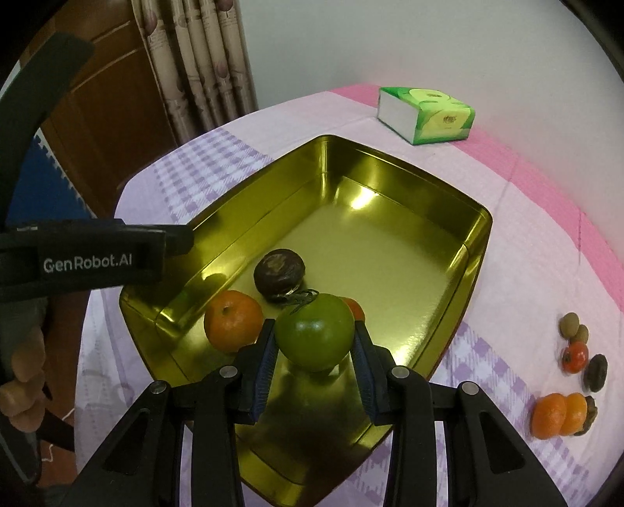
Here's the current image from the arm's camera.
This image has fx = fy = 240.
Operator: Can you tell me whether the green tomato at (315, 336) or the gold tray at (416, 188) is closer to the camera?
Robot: the green tomato
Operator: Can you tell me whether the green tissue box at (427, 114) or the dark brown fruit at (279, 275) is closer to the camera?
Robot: the dark brown fruit
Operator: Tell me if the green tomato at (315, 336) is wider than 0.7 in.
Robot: yes
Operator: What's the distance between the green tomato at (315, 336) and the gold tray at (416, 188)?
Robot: 16.2 cm
